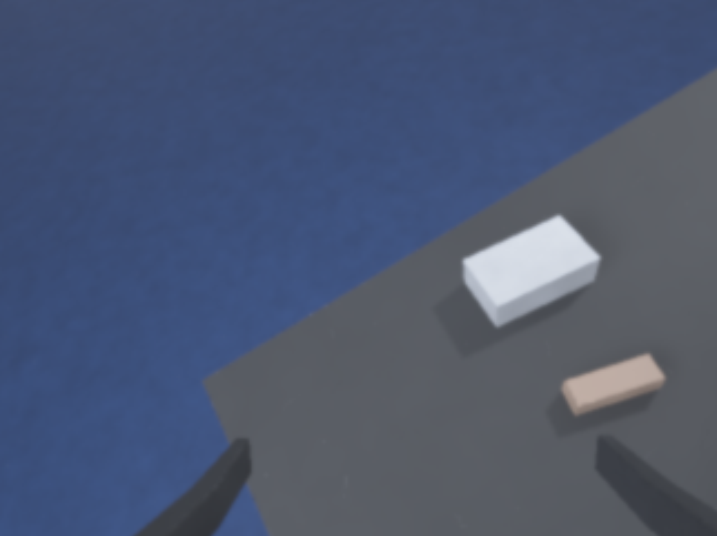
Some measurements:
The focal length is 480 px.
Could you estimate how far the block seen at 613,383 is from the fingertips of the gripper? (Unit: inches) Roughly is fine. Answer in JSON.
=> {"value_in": 7}
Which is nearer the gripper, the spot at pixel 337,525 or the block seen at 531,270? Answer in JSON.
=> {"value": "spot at pixel 337,525"}
